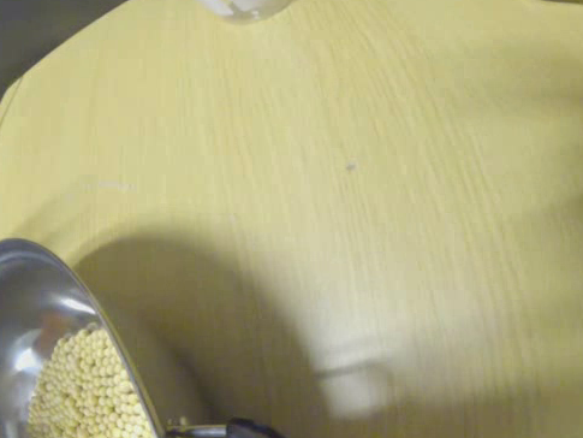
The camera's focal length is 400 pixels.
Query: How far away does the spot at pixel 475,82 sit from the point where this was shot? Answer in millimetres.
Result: Roughly 179 mm.
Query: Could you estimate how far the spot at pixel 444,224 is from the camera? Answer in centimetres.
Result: I'd say 16.3 cm.
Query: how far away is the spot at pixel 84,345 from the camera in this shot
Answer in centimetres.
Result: I'd say 20.1 cm.
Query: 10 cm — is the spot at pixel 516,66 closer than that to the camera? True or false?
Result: False
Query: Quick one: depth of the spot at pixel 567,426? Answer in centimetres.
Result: Its depth is about 11.0 cm.
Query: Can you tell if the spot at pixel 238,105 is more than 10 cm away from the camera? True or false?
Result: True
